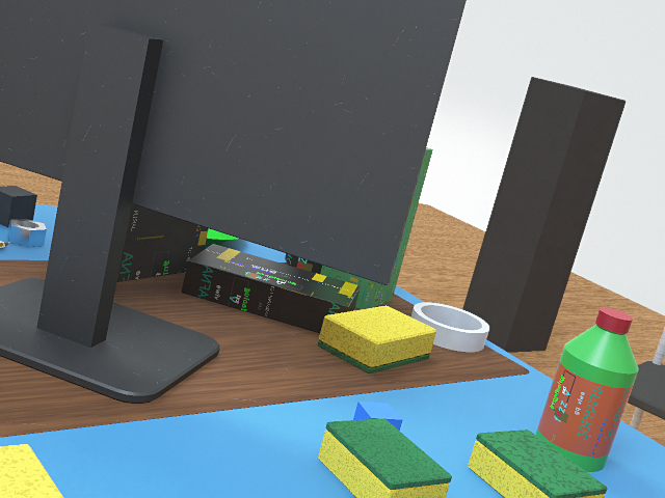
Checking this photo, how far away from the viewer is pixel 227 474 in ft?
2.163

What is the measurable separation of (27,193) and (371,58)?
1.887 feet

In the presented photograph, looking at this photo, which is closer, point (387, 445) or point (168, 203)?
point (387, 445)

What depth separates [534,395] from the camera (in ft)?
3.180

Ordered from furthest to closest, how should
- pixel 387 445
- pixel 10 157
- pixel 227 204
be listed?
pixel 10 157 → pixel 227 204 → pixel 387 445

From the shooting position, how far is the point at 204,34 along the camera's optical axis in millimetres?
736

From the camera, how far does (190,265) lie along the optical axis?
1.001m

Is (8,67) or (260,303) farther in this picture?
(260,303)

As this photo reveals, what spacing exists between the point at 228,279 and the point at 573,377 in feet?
1.276

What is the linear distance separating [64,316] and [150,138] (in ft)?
0.570

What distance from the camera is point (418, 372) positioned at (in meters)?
0.950

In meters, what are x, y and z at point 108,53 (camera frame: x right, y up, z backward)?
(-0.181, 0.159, -0.734)

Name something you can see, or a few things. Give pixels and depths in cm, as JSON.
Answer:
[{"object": "sponge", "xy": [376, 338], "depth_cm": 91.4}, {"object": "block", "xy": [16, 204], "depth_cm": 108.5}, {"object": "box", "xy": [267, 287], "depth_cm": 99.1}, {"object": "bottle", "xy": [590, 391], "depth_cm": 79.7}]

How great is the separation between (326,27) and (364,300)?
46.4 cm

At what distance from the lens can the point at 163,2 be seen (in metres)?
0.741

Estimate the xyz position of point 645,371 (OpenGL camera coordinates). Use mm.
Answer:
(959, -377, -2776)

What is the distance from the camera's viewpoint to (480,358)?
1.043 metres

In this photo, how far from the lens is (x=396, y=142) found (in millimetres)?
706
